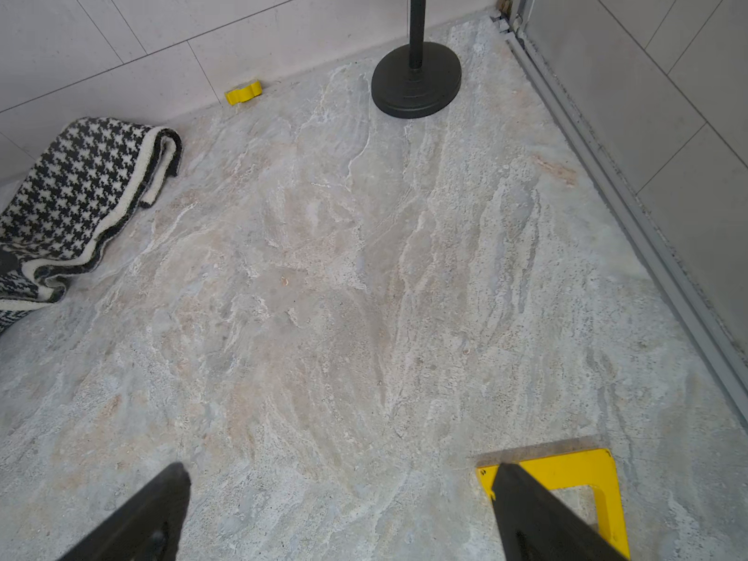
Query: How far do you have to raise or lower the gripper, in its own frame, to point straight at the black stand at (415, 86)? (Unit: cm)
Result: up 13.1 cm
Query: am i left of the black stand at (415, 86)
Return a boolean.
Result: true
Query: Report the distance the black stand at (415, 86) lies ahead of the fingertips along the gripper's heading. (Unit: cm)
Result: 41.6 cm
